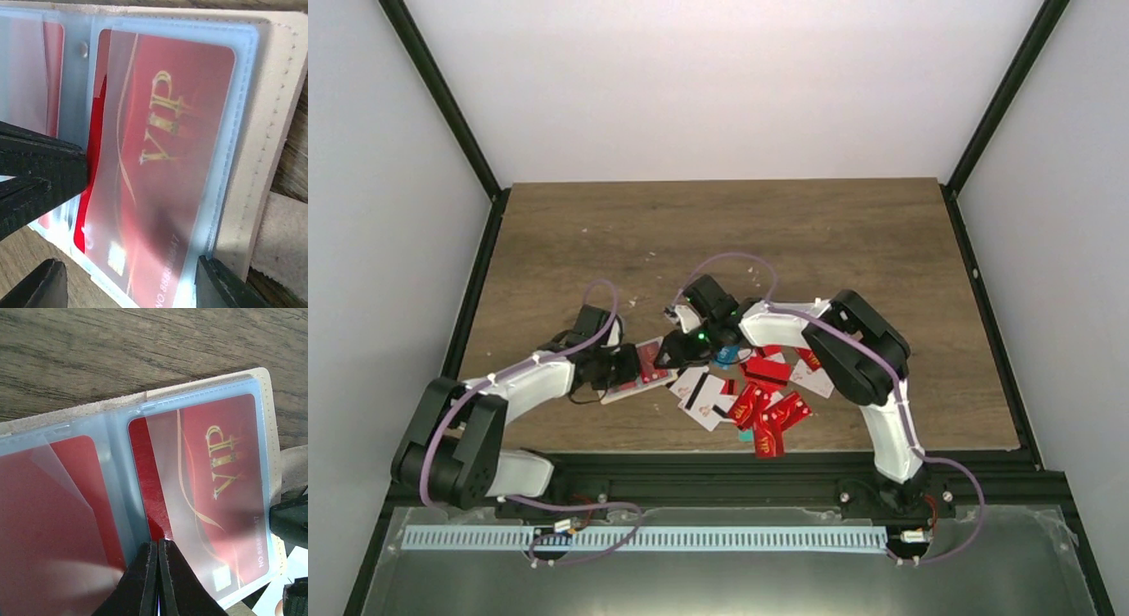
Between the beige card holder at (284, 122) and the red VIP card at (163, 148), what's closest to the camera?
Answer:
the beige card holder
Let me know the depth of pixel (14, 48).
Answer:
approx. 14.5 centimeters
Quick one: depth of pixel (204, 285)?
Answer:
approx. 8.7 centimeters
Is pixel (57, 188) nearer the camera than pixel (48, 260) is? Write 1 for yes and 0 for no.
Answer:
0
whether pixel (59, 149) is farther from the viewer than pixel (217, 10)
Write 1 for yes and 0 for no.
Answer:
1
